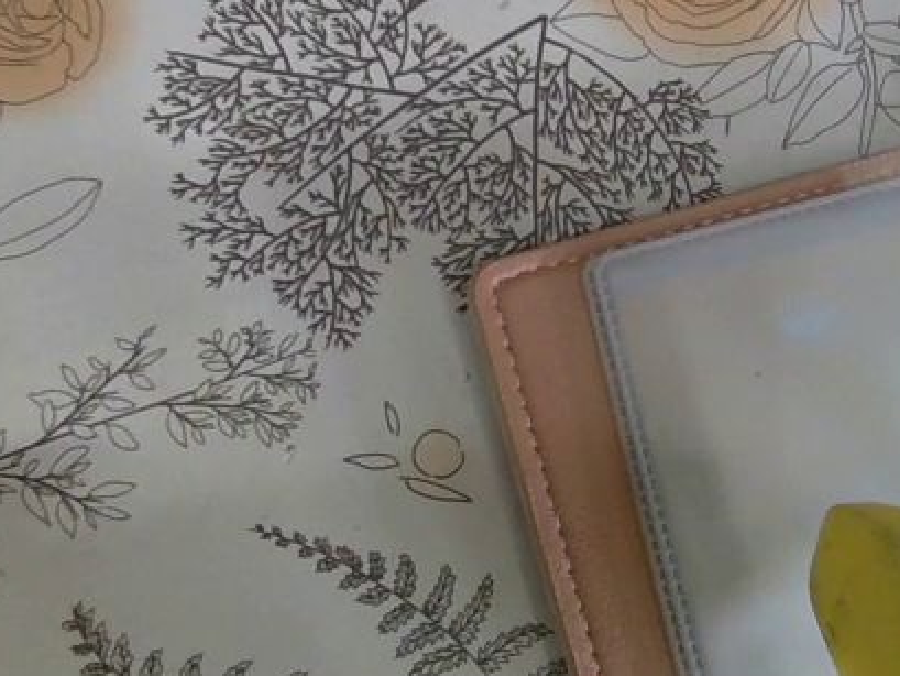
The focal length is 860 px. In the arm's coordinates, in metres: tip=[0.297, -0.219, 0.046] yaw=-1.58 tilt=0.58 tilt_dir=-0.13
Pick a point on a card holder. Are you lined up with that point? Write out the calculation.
Card holder: pixel (628, 335)
Spot straight below the gripper: (367, 507)
Gap right in the image ≈ 0.038 m
Gap up in the image ≈ 0.024 m
Image right, in the arm's axes = (cos(yaw), sin(yaw)) = (cos(-1.58), sin(-1.58)) = (-0.009, -1.000)
Image up, in the arm's axes = (-sin(yaw), cos(yaw)) = (1.000, -0.009)
Move = gap right · image right + gap up · image up = 0.038 · (-0.009, -1.000) + 0.024 · (1.000, -0.009) = (0.024, -0.038) m
New position = tip + move = (0.297, -0.219) + (0.024, -0.038) = (0.321, -0.257) m
Length of the move = √(0.024² + (-0.038)²) = 0.045 m
Lined up (within 0.02 m)? 0.045 ≥ 0.02, so no
